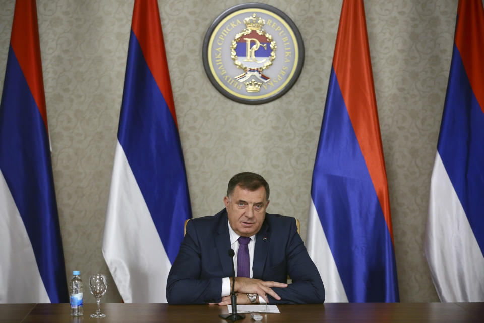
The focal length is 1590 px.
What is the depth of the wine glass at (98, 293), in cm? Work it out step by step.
Edge pixels: (98, 274), (98, 318)
True span across the line of sight ≈ 18.9 cm
Span in the image = 318 − 274 = 44 px
Distance = focal length × true span / span in the image = 1590 × 18.9 / 44 = 683.0 cm
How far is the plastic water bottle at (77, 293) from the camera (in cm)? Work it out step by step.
Edge pixels: (75, 270), (76, 316)
True span across the line of sight ≈ 19.4 cm
Span in the image = √((76 − 75)² + (316 − 270)²) = 46 px
Distance = focal length × true span / span in the image = 1590 × 19.4 / 46 = 670.6 cm
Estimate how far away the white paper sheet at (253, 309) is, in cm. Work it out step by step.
Edge pixels: (227, 309), (278, 309)
True span across the line of sight ≈ 21.9 cm
Span in the image = 278 − 227 = 51 px
Distance = focal length × true span / span in the image = 1590 × 21.9 / 51 = 682.8 cm
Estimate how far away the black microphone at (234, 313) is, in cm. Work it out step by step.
Edge pixels: (228, 250), (240, 320)
True span across the line of sight ≈ 29.7 cm
Span in the image = √((240 − 228)² + (320 − 250)²) = 71 px
Distance = focal length × true span / span in the image = 1590 × 29.7 / 71 = 665.1 cm
